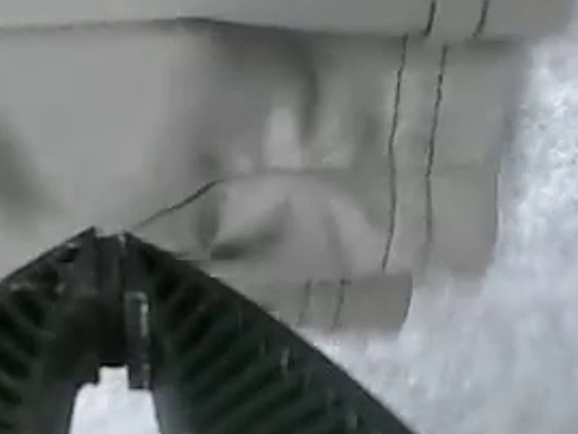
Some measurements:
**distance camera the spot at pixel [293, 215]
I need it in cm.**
16.2 cm.

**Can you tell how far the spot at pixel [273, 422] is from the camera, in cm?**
9.9 cm.

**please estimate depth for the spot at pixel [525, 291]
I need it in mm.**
182 mm.

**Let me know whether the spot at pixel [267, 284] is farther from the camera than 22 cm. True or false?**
False.

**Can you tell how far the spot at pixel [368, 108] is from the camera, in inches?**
6.1 in.

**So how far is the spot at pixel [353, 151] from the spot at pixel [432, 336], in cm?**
4.6 cm.

